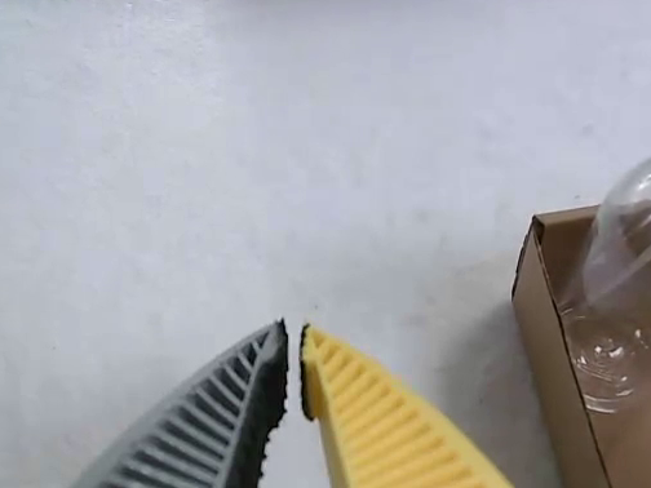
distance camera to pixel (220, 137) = 31.4 cm
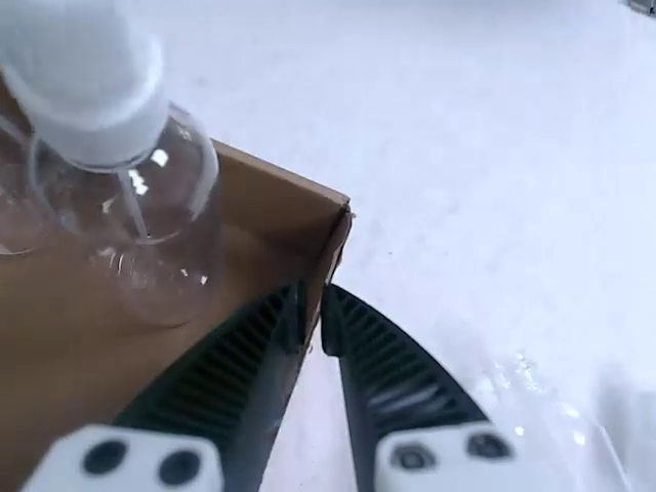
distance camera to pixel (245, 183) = 16.5 cm
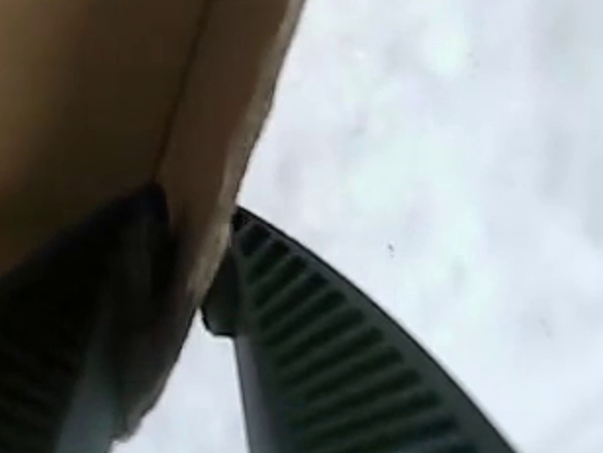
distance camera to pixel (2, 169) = 15.0 cm
